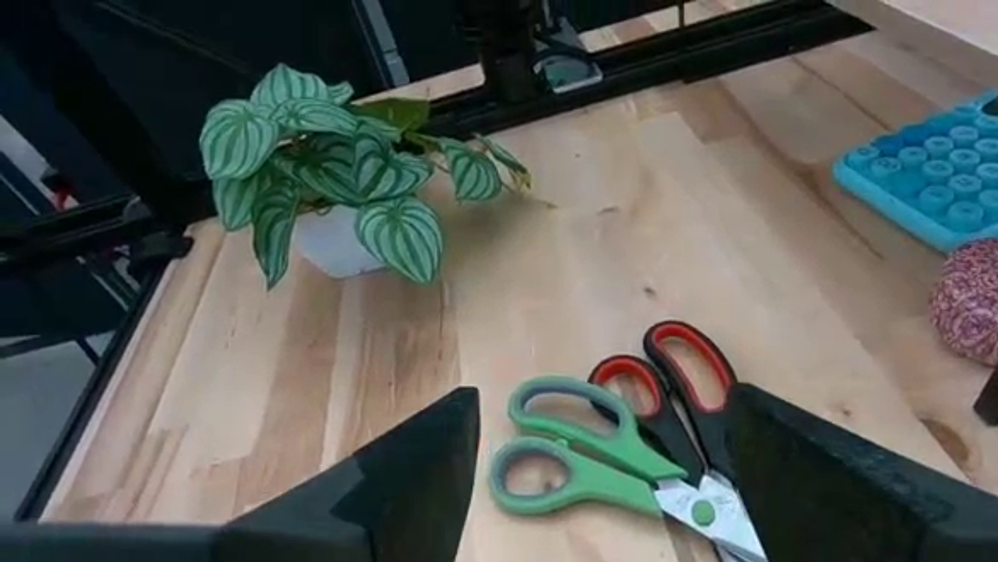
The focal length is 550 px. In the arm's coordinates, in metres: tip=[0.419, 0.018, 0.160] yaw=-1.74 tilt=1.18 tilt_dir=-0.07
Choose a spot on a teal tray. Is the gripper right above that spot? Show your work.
Teal tray: pixel (964, 168)
Going straight down, the gripper lands: below the image
Offset right in the image ≈ 0.220 m
Offset up in the image ≈ 0.239 m
Image right, in the arm's axes = (cos(yaw), sin(yaw)) = (cos(-1.74), sin(-1.74)) = (-0.168, -0.986)
Image up, in the arm's axes = (-sin(yaw), cos(yaw)) = (0.986, -0.168)
Move = offset right × image right + offset up × image up = 0.220 × (-0.168, -0.986) + 0.239 × (0.986, -0.168) = (0.199, -0.257) m
Target = tip + move = (0.419, 0.018) + (0.199, -0.257) = (0.618, -0.239) m
Distance to move = √(0.199² + (-0.257)²) = 0.325 m
Lined up (within 0.02 m)? 0.325 ≥ 0.02, so no
